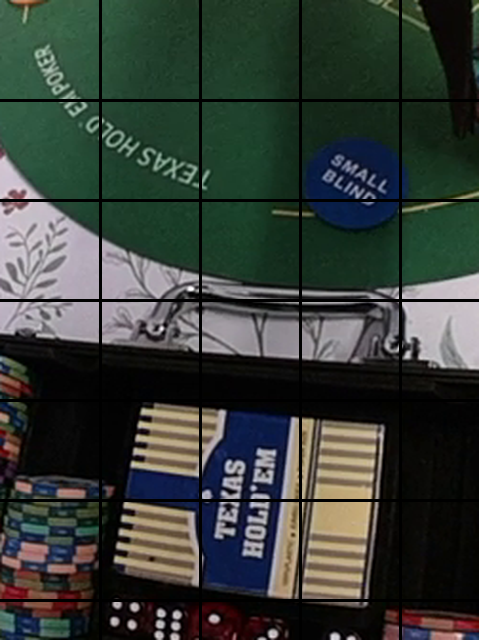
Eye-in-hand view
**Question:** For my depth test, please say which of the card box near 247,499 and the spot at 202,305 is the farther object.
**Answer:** the spot at 202,305

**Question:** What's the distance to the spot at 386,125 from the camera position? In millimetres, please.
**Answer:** 303 mm

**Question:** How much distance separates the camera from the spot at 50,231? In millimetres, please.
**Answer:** 317 mm

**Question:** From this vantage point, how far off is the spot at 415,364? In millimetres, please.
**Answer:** 227 mm

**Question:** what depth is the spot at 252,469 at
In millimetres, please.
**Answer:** 228 mm

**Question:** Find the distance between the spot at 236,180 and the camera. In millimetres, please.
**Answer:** 307 mm

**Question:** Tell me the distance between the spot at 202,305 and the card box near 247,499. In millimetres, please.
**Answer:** 95 mm

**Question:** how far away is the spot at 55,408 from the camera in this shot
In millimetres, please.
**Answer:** 264 mm

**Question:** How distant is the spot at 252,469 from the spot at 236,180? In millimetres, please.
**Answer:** 144 mm

